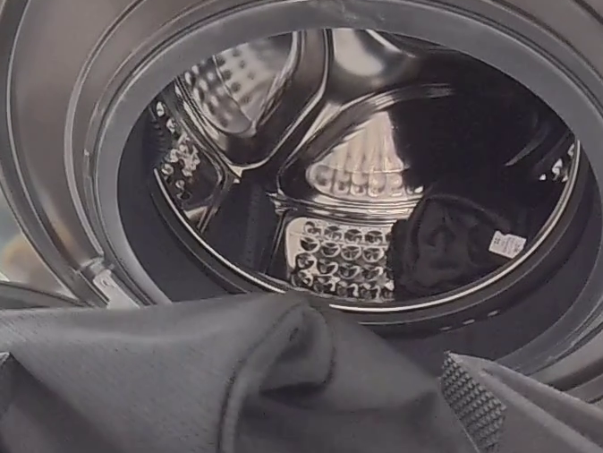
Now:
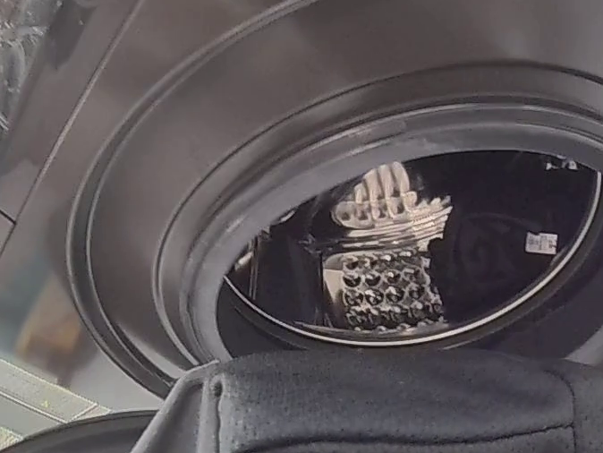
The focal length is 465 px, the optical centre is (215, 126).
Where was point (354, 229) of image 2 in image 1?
[326, 196]
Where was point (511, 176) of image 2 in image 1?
[490, 168]
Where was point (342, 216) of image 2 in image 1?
[317, 179]
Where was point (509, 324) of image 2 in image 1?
[445, 315]
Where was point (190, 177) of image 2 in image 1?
[106, 12]
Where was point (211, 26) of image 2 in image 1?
out of view
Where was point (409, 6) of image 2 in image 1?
out of view
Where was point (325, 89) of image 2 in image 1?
out of view
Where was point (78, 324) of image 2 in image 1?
out of view
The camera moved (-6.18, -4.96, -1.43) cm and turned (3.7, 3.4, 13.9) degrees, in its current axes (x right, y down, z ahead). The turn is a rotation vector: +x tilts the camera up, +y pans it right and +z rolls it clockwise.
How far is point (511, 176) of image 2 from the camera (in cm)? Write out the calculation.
Same point in image 1: (490, 168)
Lens distortion: too large to triangulate
Estimated depth ≈ 47.2 cm
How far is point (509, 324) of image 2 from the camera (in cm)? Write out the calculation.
Same point in image 1: (445, 315)
Lens distortion: too large to triangulate
Estimated depth ≈ 35.8 cm
